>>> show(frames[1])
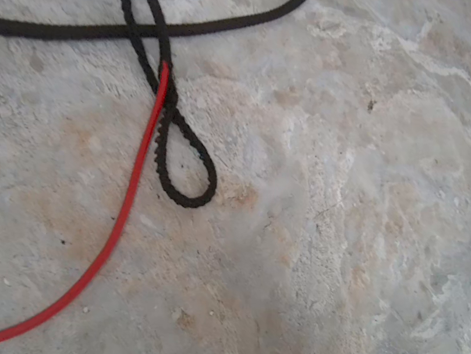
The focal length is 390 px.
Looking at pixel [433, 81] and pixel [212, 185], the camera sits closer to pixel [212, 185].
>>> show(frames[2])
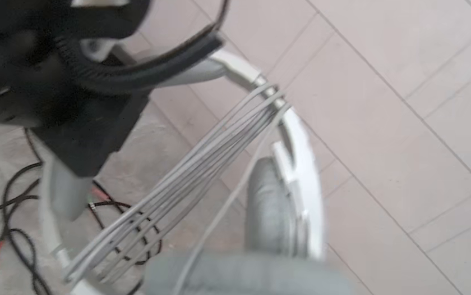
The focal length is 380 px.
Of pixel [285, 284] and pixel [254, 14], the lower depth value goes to pixel [285, 284].
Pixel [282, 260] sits 183 mm from the camera.
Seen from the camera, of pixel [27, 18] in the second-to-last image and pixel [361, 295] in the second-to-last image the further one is pixel [361, 295] in the second-to-last image.
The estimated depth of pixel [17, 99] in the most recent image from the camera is 169 mm.
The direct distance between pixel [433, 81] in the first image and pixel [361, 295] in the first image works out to 169 mm.
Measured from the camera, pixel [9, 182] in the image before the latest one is 139 mm away.
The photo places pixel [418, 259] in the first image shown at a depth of 246 mm.
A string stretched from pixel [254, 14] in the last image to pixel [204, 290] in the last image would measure 524 mm.
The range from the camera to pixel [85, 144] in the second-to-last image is 158 mm.
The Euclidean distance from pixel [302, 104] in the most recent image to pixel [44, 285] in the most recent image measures 447 mm.
